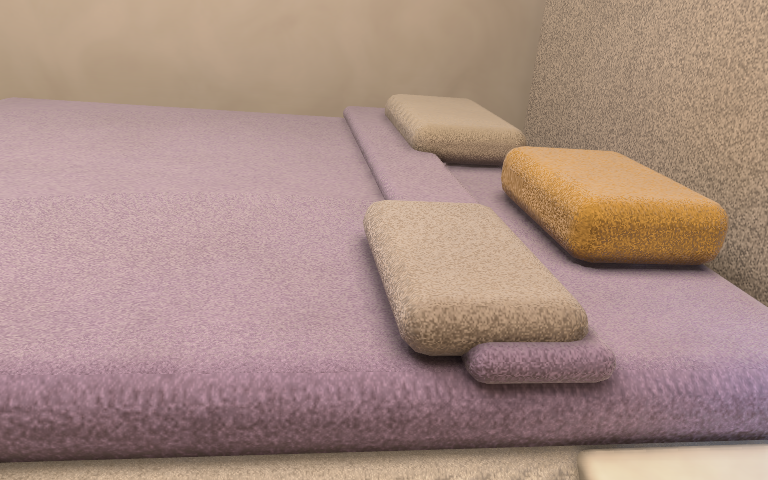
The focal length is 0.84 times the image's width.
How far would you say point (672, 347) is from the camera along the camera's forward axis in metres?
1.00

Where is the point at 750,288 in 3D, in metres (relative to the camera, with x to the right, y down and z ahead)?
(0.811, 0.107, 1.427)

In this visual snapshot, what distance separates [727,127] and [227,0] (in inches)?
79.24

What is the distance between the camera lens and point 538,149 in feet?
5.26

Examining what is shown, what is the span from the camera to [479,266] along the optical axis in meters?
1.00

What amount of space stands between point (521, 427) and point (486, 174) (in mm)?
1083

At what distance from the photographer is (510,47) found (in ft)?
9.65

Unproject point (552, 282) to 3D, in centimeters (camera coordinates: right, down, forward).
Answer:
(25.3, 6.4, 96.9)

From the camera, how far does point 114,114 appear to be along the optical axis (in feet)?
7.14

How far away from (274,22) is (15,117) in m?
1.14

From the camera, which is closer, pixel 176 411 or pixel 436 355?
pixel 176 411

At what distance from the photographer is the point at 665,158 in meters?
1.75

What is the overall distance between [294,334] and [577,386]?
41.2cm

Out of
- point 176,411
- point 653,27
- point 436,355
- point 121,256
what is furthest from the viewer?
point 653,27

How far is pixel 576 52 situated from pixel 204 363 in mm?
1888

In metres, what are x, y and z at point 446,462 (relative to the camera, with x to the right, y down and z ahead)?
(0.087, 0.308, 0.894)

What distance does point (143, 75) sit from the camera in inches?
108.16

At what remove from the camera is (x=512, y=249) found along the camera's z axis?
1.08 m

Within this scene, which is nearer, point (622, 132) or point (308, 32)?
point (622, 132)

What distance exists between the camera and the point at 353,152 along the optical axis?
6.513ft

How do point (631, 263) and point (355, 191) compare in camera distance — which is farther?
point (355, 191)

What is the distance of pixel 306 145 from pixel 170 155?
42.9 cm

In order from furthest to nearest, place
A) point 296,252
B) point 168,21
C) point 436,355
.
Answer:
point 168,21, point 296,252, point 436,355
